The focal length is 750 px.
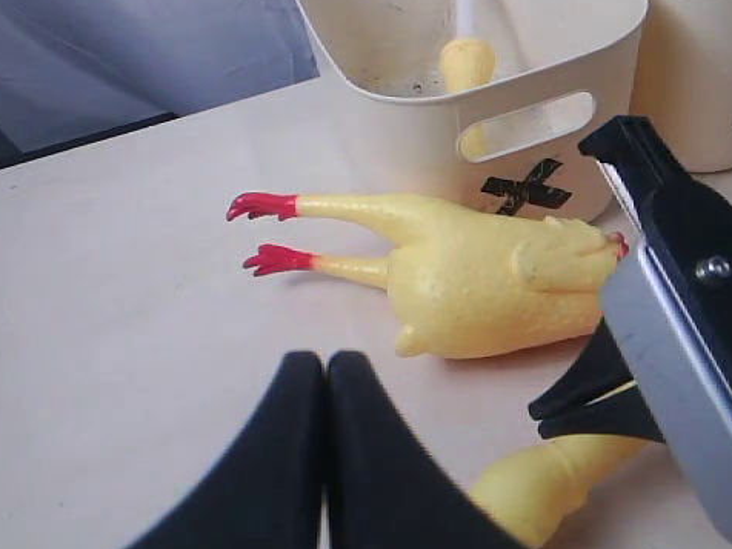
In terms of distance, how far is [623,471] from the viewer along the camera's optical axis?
39.6 centimetres

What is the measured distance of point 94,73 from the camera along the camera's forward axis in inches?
35.54

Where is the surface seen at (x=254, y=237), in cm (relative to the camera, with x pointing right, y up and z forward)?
(-8.1, 2.7, 54.8)

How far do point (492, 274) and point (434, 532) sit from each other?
327 millimetres

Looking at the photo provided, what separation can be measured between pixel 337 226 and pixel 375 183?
0.076m

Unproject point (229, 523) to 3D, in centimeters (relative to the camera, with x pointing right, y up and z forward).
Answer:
(-1.3, -2.3, 7.3)

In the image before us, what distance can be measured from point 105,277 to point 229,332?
0.392 ft

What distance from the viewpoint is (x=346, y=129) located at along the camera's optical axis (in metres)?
0.505

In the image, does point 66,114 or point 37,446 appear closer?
point 37,446

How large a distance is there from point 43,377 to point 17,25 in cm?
52.5

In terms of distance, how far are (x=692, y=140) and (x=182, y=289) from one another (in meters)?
0.351

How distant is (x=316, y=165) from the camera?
0.594 m

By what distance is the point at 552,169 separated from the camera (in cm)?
44.8

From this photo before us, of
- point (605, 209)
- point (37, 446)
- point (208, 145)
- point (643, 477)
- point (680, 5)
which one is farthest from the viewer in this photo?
point (208, 145)

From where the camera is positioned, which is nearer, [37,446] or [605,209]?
[37,446]

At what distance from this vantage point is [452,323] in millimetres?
401

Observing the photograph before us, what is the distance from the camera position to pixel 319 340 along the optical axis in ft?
1.564

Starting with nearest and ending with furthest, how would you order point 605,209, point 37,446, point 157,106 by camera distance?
point 37,446 < point 605,209 < point 157,106

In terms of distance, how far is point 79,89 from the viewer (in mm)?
930

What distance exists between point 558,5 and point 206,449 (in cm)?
36.9

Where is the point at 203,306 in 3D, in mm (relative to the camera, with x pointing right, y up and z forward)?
(-110, -22, 510)

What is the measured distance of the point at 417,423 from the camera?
1.409ft

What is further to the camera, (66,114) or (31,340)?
(66,114)
